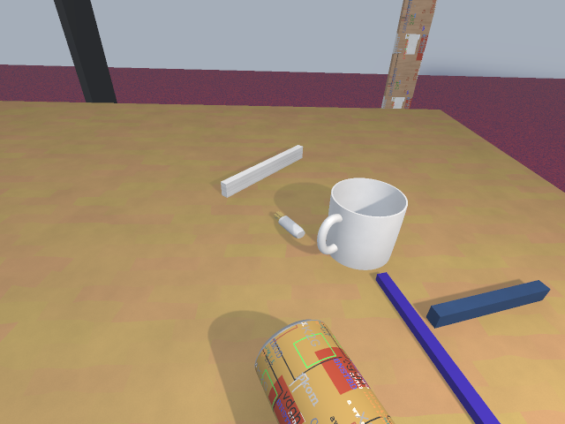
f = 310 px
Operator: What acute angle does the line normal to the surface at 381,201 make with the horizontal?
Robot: 1°.
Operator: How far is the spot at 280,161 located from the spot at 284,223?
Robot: 18.0 cm.
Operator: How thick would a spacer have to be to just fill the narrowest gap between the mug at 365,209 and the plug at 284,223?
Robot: 2.9 cm.
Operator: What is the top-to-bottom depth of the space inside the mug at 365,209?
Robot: 7.4 cm.
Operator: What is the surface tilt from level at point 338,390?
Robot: 3°.
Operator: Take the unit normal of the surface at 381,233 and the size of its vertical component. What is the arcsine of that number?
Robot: 1°.
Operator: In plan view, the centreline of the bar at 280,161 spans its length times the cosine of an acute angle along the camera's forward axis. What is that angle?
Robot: 38°.
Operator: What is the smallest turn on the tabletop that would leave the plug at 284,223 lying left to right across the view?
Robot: 54°.
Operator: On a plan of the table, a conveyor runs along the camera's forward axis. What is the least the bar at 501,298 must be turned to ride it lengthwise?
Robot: 73°.
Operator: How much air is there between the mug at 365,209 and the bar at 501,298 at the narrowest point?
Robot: 7.5 cm.
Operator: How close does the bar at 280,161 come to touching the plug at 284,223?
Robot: 9.3 cm.
